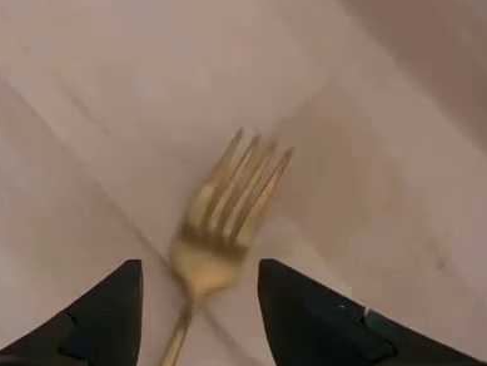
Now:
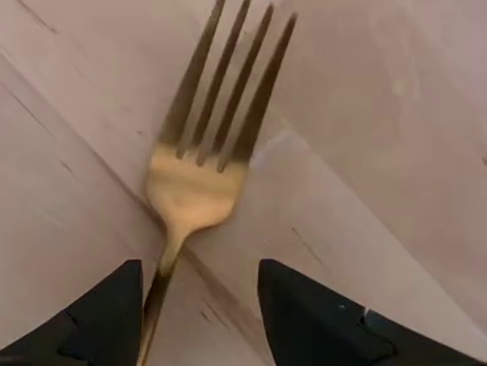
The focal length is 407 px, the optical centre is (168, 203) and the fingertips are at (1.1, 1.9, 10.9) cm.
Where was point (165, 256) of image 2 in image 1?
[184, 309]
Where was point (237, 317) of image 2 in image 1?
[242, 362]
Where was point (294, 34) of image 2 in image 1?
[292, 159]
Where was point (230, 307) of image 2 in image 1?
[235, 352]
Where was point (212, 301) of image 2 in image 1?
[222, 347]
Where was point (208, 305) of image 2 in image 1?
[219, 350]
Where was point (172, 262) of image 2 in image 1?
[189, 313]
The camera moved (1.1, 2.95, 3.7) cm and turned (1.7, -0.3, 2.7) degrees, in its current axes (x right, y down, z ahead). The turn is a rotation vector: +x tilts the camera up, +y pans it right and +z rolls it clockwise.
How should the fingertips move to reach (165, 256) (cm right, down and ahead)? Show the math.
Same point in image 1: (184, 309)
Lens distortion: small
Corrected for the turn = (184, 309) rotated by (-1.7, 0.3, -2.7) degrees = (192, 321)
Parallax in y = 321 - 256 = 65 px
Pixels from centre = 321 - 203 = 118 px
Depth = (focal length · move down - pixels from centre · move ahead) / parallax = (407 · 2.95 - 118 · 3.7) / 65 = (1200.65 - 436.6) / 65 = 764.05 / 65 = 11.8 cm
Right of the camera = (x - centre x) · depth / focal length = (165 - 168) · 11.8 / 407 = -0.1 cm
Down from the camera = (y - centre y) · depth / focal length = (256 - 203) · 11.8 / 407 = 1.5 cm
Offset = (right, down, depth) - fingertips = (-0.1, 1.5, 11.8) - (1.1, 1.9, 10.9) = (-1.2, -0.4, 0.9) cm
Would the fingertips close on that exact spot? maybe
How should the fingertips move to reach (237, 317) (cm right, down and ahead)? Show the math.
Same point in image 1: (242, 362)
Lens distortion: small
Corrected for the turn = (242, 362) rotated by (-1.7, 0.3, -2.7) degrees = (253, 372)
Parallax in y = 372 - 317 = 55 px
Pixels from centre = 372 - 203 = 169 px
Depth = (focal length · move down - pixels from centre · move ahead) / parallax = (407 · 2.95 - 169 · 3.7) / 55 = (1200.65 - 625.3) / 55 = 575.35 / 55 = 10.5 cm
Right of the camera = (x - centre x) · depth / focal length = (237 - 168) · 10.5 / 407 = 1.8 cm
Down from the camera = (y - centre y) · depth / focal length = (317 - 203) · 10.5 / 407 = 2.9 cm
Offset = (right, down, depth) - fingertips = (1.8, 2.9, 10.5) - (1.1, 1.9, 10.9) = (0.7, 1.0, -0.4) cm
Would the fingertips close on that exact spot? yes
